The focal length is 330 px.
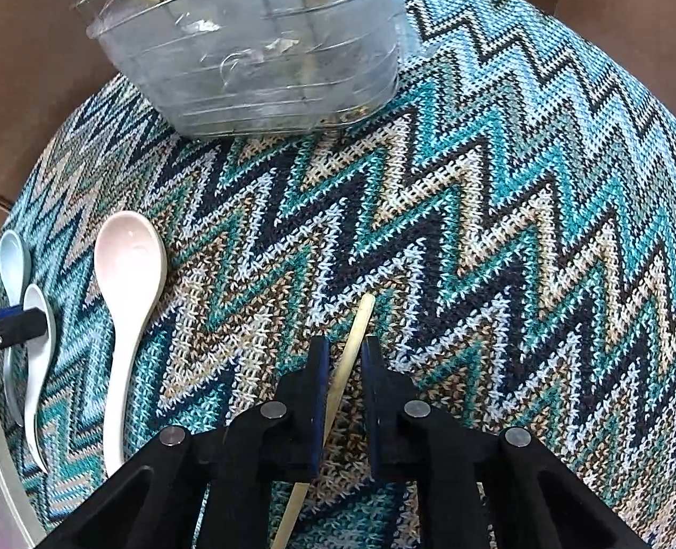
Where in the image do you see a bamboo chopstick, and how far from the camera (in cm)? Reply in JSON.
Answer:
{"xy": [356, 337], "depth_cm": 12.5}

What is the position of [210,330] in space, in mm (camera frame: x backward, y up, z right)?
(-136, -25, -56)

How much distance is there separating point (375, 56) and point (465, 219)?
0.081m

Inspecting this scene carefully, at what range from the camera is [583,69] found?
0.480 ft

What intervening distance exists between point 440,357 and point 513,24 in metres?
0.242

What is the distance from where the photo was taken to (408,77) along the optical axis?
6.34 inches

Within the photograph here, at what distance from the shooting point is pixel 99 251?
136 mm

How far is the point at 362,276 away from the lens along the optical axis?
132 mm

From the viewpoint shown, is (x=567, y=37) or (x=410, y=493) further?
(x=567, y=37)

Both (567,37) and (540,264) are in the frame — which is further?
(567,37)

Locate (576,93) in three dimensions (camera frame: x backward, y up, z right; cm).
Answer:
(-14.3, 11.3, 15.1)

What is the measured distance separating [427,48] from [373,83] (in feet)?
0.258

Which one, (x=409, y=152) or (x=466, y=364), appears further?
(x=409, y=152)

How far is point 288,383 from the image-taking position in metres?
0.093

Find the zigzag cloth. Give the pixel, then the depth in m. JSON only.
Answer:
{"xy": [523, 220], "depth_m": 0.128}

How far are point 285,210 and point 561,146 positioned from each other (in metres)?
0.150

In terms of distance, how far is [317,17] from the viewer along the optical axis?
0.089 meters

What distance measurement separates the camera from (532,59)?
154 mm

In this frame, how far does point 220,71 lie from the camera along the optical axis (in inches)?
4.50
